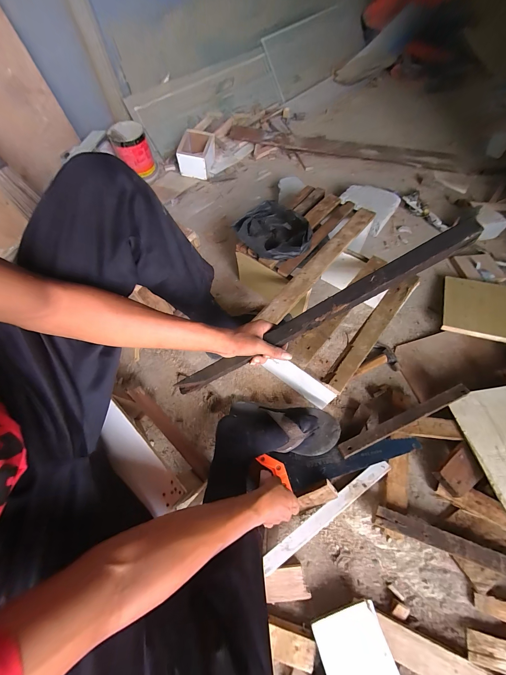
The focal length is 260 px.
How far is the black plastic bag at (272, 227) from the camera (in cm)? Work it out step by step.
Edges: (250, 210), (299, 255)
Real size ≈ 17.8 cm
Size in the image = √((299 - 250)² + (255 - 210)²) = 67 px
Distance from the camera = focal length × real size / size in the image = 260 × 17.8 / 67 = 69.1 cm
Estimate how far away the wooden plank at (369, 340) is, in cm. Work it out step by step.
Edges: (409, 277), (331, 389)
Real size ≈ 30.9 cm
Size in the image = √((409 - 331)² + (389 - 277)²) = 136 px
Distance from the camera = focal length × real size / size in the image = 260 × 30.9 / 136 = 59.1 cm
